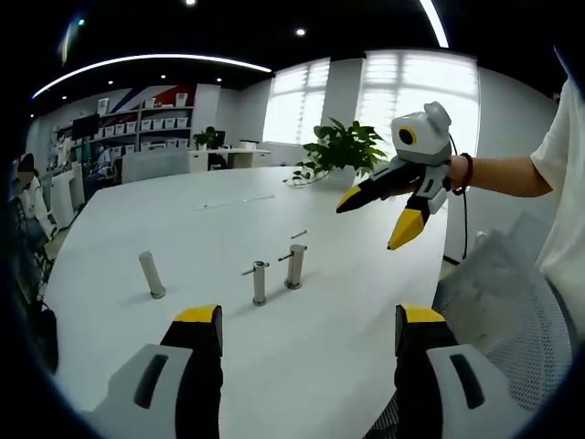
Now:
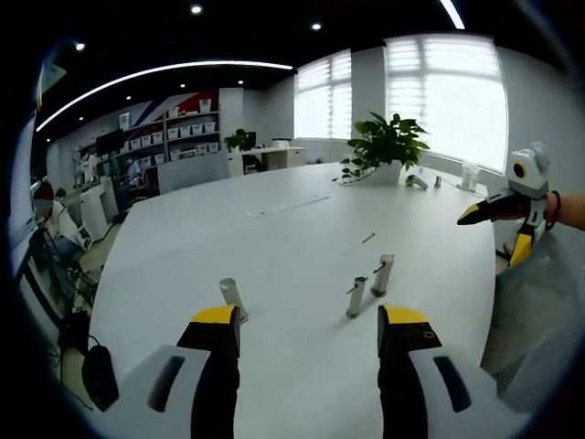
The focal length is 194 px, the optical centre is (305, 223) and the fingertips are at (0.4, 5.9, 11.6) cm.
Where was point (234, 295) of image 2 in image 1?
[150, 268]
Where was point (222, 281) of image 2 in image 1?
[142, 253]
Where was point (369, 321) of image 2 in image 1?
[275, 308]
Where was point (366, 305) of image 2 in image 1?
[275, 295]
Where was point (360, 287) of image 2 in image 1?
[259, 272]
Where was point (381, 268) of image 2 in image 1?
[289, 257]
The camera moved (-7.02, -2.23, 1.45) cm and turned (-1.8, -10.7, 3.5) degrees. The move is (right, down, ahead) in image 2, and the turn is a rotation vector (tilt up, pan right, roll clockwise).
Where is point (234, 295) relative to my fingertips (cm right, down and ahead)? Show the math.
In image 1: (150, 268)
Lens distortion: too large to triangulate
Estimated depth ≈ 20.4 cm
Right of the camera ≈ -8.3 cm
Down from the camera ≈ 8.3 cm
From the fingertips = (right, down, depth) - fingertips = (-8.3, 8.3, 20.4) - (0.4, 5.9, 11.6) = (-8.7, 2.4, 8.8) cm
Between the fingers? no
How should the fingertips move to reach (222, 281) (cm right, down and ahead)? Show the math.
In image 1: (142, 253)
Lens distortion: too large to triangulate
Estimated depth ≈ 20.1 cm
Right of the camera ≈ -9.5 cm
Down from the camera ≈ 6.6 cm
From the fingertips = (right, down, depth) - fingertips = (-9.5, 6.6, 20.1) - (0.4, 5.9, 11.6) = (-9.9, 0.7, 8.5) cm
Between the fingers? no
